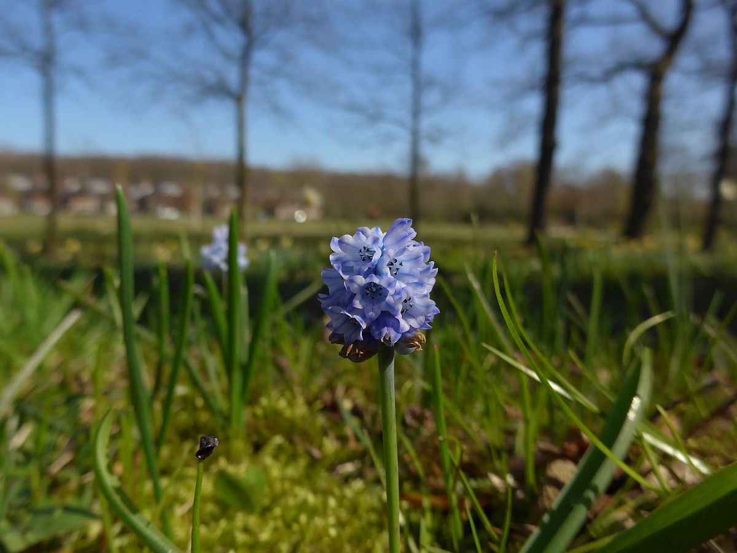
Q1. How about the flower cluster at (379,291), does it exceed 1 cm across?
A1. Yes

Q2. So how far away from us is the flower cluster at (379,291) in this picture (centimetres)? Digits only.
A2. 14.8

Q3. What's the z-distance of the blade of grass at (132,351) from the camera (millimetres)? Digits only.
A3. 198

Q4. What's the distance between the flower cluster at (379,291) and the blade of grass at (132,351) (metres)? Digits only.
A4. 0.087

